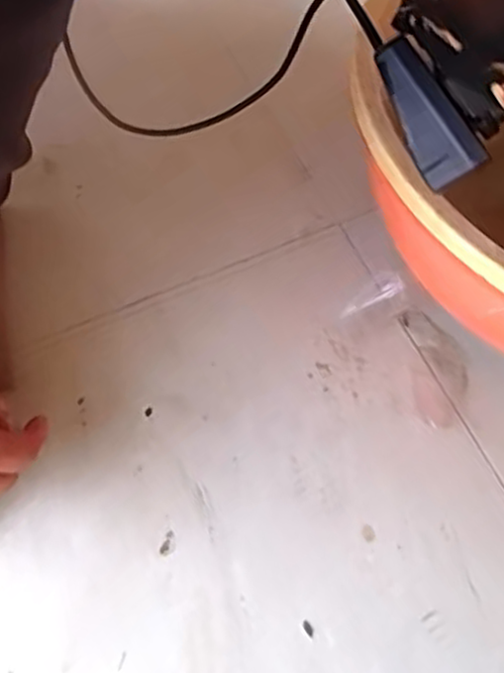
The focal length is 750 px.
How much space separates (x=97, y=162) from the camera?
581 mm

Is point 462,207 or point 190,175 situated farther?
point 190,175

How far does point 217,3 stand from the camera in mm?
660

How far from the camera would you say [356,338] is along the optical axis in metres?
0.55

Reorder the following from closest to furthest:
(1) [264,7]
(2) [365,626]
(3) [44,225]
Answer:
(2) [365,626], (3) [44,225], (1) [264,7]

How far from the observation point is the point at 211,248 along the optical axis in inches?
22.84

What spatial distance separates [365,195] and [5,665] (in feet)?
1.32

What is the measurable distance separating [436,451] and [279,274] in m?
0.16

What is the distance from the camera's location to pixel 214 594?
472mm

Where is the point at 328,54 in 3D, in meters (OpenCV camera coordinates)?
(0.063, -0.232, 0.601)

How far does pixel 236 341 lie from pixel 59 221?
165 mm

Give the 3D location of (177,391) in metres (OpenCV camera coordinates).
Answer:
(-0.051, 0.035, 0.518)

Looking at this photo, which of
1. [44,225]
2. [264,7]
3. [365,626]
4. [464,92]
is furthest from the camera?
[264,7]

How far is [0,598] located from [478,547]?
291 mm

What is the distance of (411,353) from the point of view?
21.55 inches

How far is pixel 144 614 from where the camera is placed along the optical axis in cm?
46.5

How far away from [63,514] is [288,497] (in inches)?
5.58

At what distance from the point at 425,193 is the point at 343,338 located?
16.6cm

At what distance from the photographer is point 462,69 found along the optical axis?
31.5 centimetres

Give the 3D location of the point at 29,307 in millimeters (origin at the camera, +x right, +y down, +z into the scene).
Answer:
(-160, -21, 529)

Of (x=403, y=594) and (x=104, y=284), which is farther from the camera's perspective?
(x=104, y=284)

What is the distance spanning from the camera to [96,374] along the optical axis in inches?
20.32

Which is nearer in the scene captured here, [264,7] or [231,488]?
[231,488]
